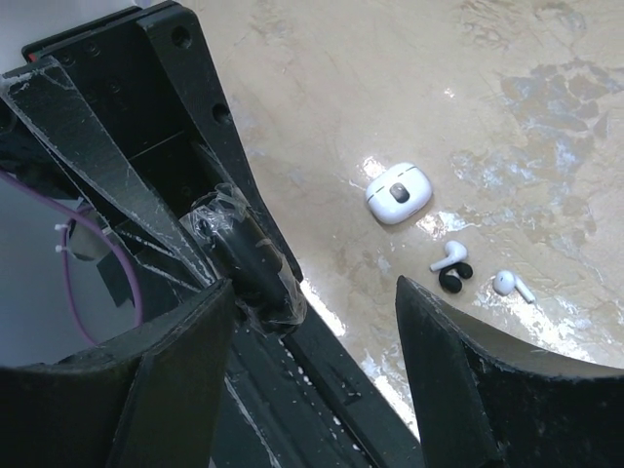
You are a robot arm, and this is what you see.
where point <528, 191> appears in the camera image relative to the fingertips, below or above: Above.
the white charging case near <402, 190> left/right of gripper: Right.
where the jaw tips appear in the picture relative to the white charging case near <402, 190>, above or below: Below.
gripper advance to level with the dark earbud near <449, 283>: 8.7 cm.
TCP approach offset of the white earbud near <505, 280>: 7.9 cm.
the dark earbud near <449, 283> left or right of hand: Right.
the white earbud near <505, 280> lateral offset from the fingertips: 14.1 cm to the right.
